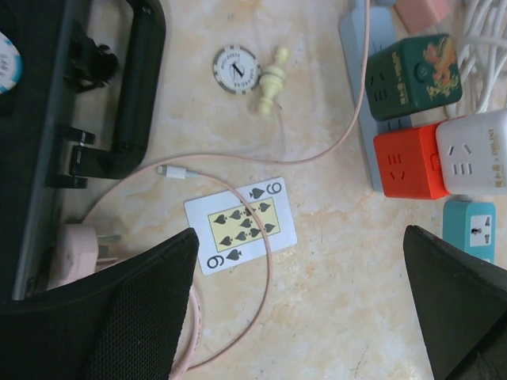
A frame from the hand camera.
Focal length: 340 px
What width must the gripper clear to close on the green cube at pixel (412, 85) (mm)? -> 73
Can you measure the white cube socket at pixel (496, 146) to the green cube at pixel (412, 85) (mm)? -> 76
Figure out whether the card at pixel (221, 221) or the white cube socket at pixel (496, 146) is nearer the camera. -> white cube socket
